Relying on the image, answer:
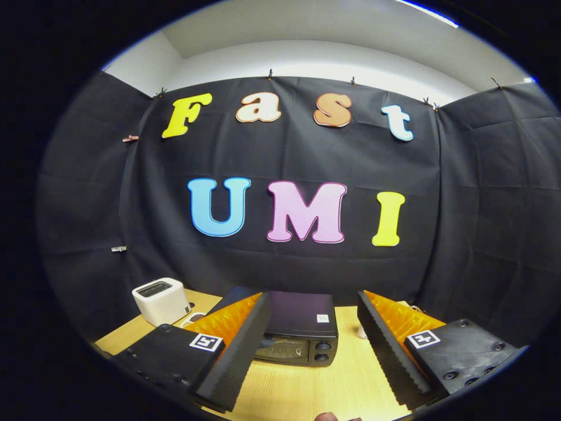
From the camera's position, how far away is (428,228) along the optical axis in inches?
30.59

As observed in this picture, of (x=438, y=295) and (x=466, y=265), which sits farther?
(x=438, y=295)

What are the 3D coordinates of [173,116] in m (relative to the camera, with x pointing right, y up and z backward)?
(-0.692, 0.658, -0.908)

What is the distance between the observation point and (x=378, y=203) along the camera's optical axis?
2.629 feet

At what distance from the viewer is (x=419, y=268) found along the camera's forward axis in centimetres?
77.1

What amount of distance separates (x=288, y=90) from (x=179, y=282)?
1.144 meters

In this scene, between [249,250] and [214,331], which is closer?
[214,331]

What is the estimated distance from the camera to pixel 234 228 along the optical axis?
0.852 metres

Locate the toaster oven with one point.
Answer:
(300, 330)

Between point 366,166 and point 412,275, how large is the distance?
0.695 meters

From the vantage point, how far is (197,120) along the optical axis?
0.896 meters

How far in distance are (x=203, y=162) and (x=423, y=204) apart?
3.741 feet

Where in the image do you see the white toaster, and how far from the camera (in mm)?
[162, 300], 448 mm

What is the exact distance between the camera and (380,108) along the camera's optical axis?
81.9cm

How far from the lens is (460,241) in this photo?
635 millimetres

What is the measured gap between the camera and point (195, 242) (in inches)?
34.01

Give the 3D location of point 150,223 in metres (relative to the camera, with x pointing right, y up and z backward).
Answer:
(-0.719, -0.070, -0.870)

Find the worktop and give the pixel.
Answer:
(340, 386)

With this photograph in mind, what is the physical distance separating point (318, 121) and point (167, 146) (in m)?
0.839
